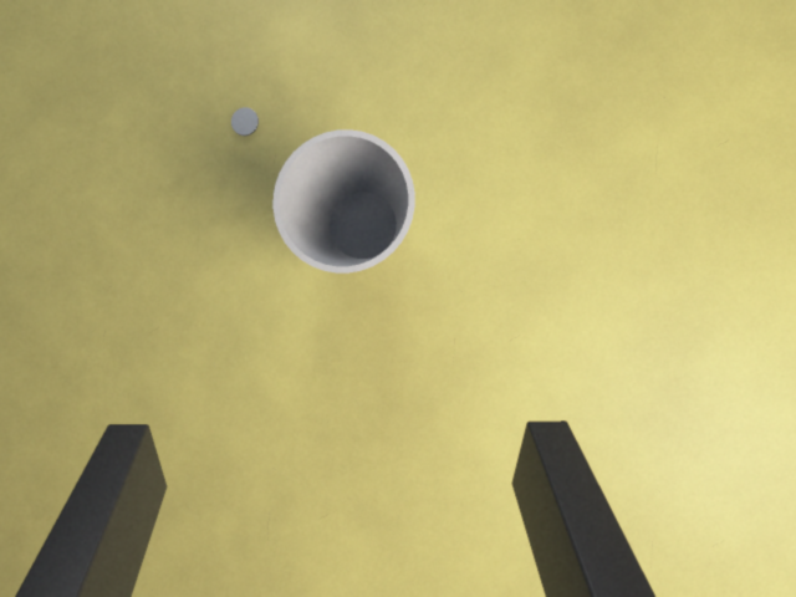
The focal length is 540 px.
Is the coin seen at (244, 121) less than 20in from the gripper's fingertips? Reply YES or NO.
YES

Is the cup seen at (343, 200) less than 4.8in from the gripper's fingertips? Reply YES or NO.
NO

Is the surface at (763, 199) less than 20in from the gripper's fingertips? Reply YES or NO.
YES

